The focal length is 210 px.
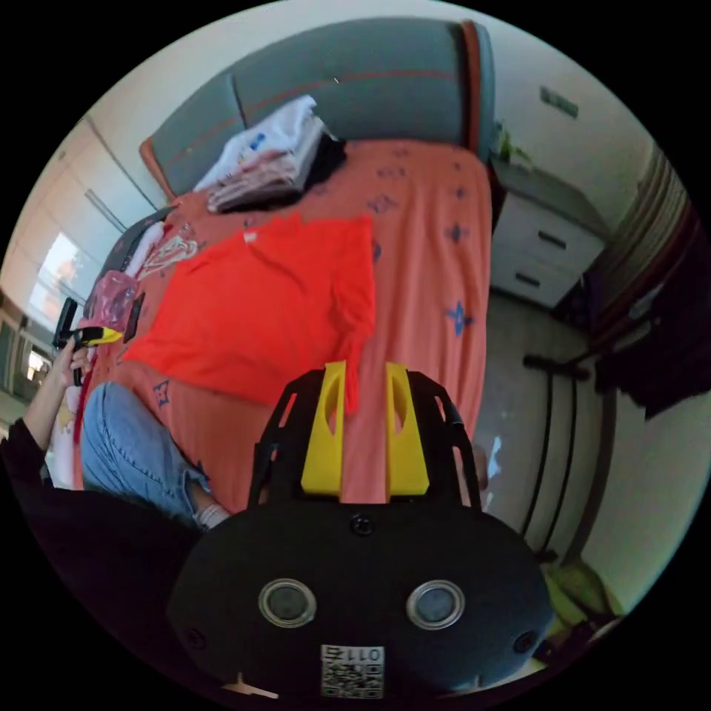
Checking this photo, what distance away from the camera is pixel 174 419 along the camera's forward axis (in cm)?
27.2

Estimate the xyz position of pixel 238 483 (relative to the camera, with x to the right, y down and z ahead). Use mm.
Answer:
(-167, 169, 235)

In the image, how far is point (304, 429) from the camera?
7.6 cm

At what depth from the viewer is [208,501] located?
0.233 meters

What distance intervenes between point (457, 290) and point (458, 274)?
0.029 m

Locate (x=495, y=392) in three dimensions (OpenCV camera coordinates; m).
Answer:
(0.539, 0.114, 0.702)

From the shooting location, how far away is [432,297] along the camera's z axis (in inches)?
9.89

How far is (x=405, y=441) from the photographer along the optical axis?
0.072m

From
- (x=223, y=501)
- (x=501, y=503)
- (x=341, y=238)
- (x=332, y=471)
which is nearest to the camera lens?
(x=332, y=471)

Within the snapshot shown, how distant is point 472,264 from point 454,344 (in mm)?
135

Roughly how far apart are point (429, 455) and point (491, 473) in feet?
2.665

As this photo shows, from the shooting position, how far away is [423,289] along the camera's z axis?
0.256 meters

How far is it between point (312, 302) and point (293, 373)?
0.341 feet

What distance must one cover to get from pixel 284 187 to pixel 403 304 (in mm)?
417

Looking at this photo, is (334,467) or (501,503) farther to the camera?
(501,503)

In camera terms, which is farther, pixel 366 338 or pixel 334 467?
pixel 366 338

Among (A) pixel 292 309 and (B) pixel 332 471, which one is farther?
(A) pixel 292 309

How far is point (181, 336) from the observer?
0.317 m

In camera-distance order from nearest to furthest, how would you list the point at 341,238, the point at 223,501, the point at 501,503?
the point at 223,501, the point at 341,238, the point at 501,503

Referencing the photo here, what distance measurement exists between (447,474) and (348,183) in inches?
22.56

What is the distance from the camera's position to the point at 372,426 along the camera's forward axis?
8.64 inches

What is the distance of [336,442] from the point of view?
0.237 feet

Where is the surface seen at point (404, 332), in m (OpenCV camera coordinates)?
(0.055, -0.036, 0.242)
